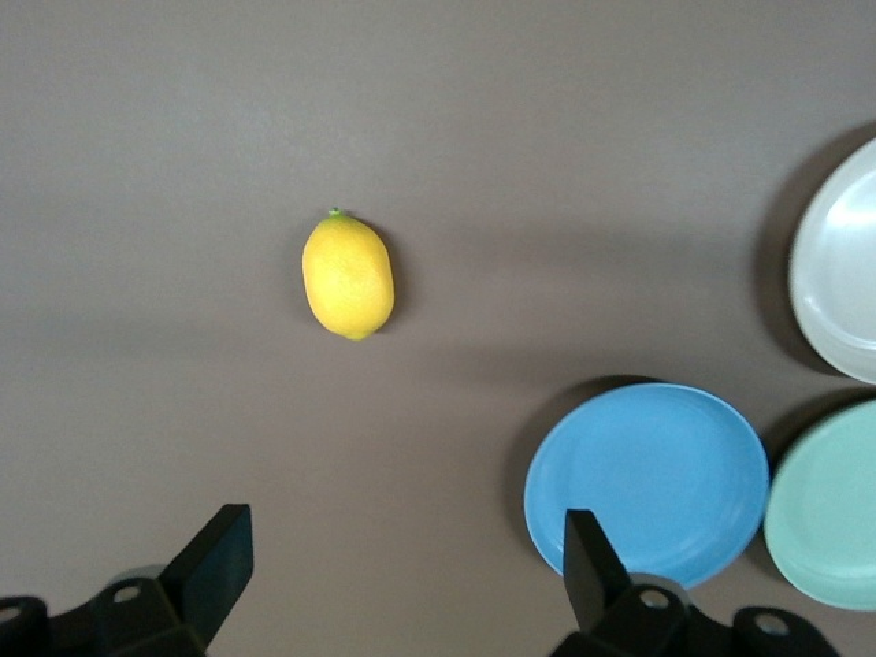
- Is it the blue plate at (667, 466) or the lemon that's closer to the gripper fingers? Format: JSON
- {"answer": "lemon"}
